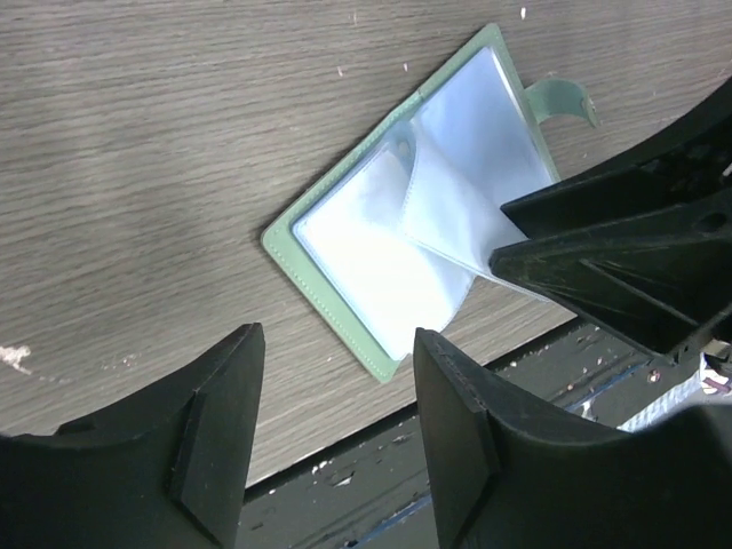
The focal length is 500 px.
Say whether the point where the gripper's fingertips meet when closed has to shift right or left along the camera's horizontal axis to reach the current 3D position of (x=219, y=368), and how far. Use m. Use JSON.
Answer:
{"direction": "left", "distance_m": 0.022}

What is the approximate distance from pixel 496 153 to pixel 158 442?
234mm

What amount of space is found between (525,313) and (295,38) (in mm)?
210

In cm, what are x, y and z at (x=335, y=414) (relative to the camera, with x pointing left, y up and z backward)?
(1.6, -7.1, -24.9)

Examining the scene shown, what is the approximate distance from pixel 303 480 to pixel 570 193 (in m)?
0.19

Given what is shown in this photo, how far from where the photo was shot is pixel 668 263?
192 millimetres

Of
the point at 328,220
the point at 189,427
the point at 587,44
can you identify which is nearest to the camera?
the point at 189,427

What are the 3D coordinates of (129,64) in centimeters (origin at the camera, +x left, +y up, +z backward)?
(8.2, 7.3, -16.7)

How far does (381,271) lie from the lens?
9.49 inches

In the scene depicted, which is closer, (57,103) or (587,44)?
(57,103)

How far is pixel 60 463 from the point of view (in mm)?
44

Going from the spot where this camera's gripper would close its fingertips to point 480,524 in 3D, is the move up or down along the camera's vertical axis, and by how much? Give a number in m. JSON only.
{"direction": "down", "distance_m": 0.020}

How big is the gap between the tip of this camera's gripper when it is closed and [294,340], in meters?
0.08

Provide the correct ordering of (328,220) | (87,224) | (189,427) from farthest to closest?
(328,220) > (87,224) > (189,427)

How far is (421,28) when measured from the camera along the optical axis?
226 mm

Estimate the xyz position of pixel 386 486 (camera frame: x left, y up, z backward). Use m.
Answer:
(-0.011, -0.120, -0.279)

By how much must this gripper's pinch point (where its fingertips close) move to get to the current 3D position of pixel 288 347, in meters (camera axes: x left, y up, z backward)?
(0.026, -0.015, -0.076)

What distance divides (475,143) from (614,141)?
5.05 inches

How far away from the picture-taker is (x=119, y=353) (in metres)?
0.19

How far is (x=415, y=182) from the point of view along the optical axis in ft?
0.74

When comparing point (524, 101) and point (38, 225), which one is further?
point (524, 101)

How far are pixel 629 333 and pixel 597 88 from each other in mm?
166

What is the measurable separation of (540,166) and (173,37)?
20.0 cm

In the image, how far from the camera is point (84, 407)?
183 millimetres

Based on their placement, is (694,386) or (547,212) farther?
(694,386)

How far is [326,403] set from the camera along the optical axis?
244 millimetres

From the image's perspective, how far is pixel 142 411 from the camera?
0.263 feet
